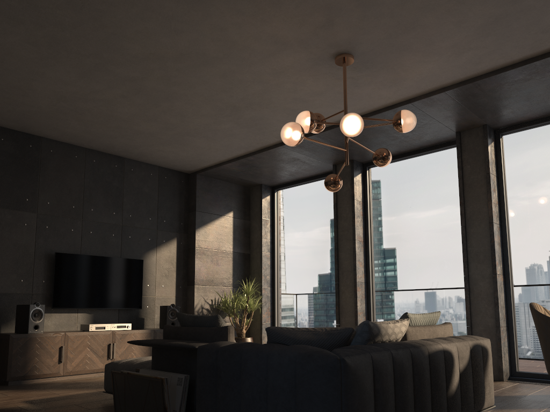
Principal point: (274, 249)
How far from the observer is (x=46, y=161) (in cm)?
617

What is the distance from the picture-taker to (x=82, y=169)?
6.51 meters

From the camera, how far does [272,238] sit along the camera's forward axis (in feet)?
27.4

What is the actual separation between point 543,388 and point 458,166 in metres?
2.71

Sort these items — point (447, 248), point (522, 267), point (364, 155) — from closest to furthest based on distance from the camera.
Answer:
point (522, 267), point (447, 248), point (364, 155)

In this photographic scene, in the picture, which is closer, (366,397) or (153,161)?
(366,397)

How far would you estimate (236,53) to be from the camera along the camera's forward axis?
4.21m

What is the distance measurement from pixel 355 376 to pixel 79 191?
5.36m

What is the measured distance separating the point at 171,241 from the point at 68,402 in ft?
11.7

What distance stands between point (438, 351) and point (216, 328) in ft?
4.74

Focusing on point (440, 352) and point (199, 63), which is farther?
point (199, 63)

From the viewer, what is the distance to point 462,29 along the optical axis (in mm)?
3855

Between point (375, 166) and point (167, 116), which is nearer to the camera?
point (167, 116)

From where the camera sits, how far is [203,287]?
7.58 m

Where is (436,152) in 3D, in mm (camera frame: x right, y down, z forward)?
(2183, -1311, 6415)

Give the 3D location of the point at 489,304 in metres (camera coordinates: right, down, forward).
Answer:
(2.48, 0.65, 5.50)

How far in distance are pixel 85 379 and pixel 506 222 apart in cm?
534

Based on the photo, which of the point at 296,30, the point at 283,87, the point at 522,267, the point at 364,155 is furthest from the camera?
the point at 364,155

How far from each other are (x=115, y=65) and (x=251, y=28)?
4.65 ft

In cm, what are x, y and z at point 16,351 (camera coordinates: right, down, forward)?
(-284, 112, 523)

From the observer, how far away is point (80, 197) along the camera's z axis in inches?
254

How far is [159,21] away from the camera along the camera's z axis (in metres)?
3.73

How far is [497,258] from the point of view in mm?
5500
